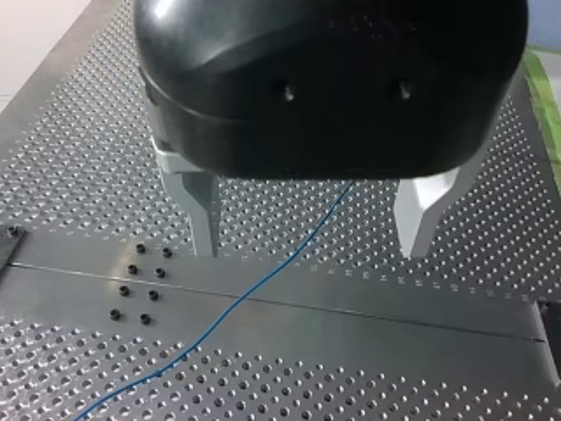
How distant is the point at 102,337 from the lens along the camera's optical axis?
1.678 ft

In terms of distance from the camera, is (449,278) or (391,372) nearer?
(391,372)

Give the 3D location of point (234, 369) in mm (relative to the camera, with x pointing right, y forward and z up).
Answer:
(-44, 503, -151)

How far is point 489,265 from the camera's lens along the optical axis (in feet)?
2.092

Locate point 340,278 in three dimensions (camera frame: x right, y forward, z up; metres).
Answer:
(0.068, 0.600, -0.076)

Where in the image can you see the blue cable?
[242, 295]

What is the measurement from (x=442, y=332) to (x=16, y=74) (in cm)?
179.3

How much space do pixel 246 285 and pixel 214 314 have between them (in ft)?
0.169

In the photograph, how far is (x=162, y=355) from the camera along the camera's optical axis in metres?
0.509

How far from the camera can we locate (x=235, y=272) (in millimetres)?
587

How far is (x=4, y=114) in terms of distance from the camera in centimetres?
74.5

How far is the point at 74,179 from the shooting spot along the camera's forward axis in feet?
2.188

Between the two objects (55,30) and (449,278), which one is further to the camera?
(55,30)

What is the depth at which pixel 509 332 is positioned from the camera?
571mm

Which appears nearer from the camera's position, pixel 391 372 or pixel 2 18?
pixel 391 372

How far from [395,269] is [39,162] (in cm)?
46.6

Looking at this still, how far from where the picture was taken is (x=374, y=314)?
56.7 centimetres

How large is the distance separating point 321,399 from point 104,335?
0.218 metres
